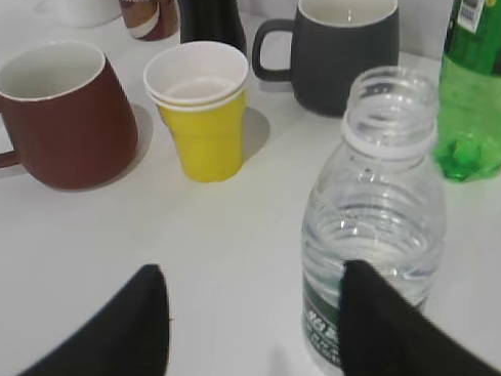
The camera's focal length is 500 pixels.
Q: How much does the wrist need to advance for the fingertips to be even with the cestbon seen at [376, 205]? Reply in plain English.
A: Along where the gripper points, the separation between its tips and the cestbon seen at [376, 205] is 2.7 inches.
Q: The cestbon seen at [376, 205] sideways from the fingers: how far? Reply in plain English.
A: Centering the tool tip on the cestbon seen at [376, 205] calls for a sideways translation of 1.8 inches right.
